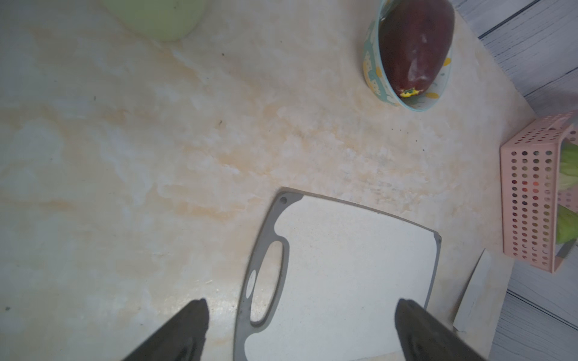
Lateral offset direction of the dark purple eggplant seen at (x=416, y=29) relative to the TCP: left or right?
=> Confirmed: right.
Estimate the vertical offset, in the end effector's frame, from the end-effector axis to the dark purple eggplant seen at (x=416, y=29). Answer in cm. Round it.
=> Shift 13 centimeters up.
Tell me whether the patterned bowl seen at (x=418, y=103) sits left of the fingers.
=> No.
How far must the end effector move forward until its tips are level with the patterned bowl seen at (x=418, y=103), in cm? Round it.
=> 19 centimeters from the fingertips.
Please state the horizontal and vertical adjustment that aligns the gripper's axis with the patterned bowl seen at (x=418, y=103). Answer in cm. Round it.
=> Shift 15 centimeters right and 6 centimeters up.
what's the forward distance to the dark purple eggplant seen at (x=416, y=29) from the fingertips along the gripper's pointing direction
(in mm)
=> It's 169 millimeters.
